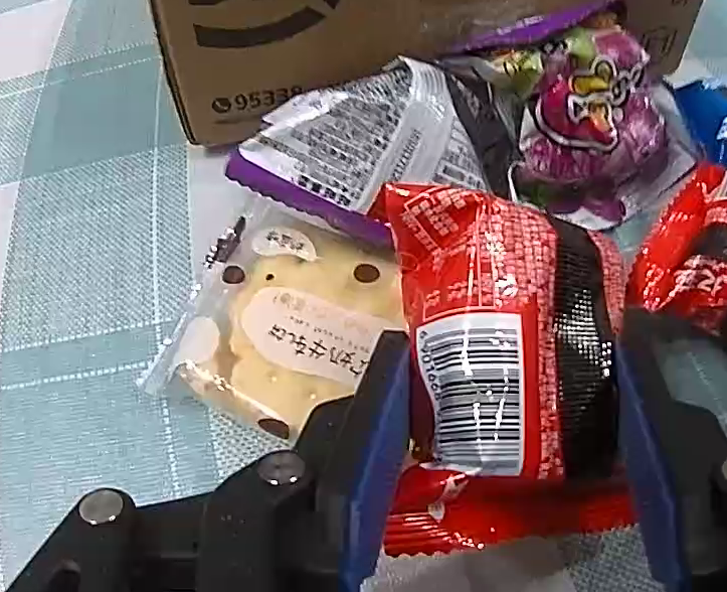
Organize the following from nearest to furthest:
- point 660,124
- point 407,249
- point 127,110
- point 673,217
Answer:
point 407,249 → point 673,217 → point 660,124 → point 127,110

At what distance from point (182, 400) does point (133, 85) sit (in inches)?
6.00

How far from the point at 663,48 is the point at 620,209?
0.269ft

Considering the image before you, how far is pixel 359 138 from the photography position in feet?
0.544

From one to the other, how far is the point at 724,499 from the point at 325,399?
108 millimetres

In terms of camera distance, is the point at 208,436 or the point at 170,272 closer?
the point at 208,436

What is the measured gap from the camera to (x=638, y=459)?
0.289 ft

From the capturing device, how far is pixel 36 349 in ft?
0.620

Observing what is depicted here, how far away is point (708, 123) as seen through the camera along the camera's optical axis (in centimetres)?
18.6

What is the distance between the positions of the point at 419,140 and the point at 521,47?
0.137ft

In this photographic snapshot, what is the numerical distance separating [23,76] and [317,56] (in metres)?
0.177

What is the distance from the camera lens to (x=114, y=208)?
219mm

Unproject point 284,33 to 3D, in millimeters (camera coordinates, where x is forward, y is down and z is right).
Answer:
(187, -82, -29)

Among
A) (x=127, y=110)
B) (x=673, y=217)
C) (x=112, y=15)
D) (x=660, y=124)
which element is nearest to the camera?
(x=673, y=217)

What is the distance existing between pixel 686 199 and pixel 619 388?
82mm

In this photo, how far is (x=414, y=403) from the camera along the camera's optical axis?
11.8 cm

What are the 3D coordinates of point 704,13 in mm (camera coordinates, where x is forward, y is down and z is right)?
(266, -148, 177)

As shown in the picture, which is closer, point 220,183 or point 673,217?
point 673,217

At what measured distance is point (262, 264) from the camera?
0.594 feet

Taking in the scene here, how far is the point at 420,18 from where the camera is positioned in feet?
0.621

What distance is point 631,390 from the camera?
9.7 cm

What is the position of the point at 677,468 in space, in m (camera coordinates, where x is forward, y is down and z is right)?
(0.075, 0.025, 0.041)

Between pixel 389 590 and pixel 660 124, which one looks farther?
pixel 660 124
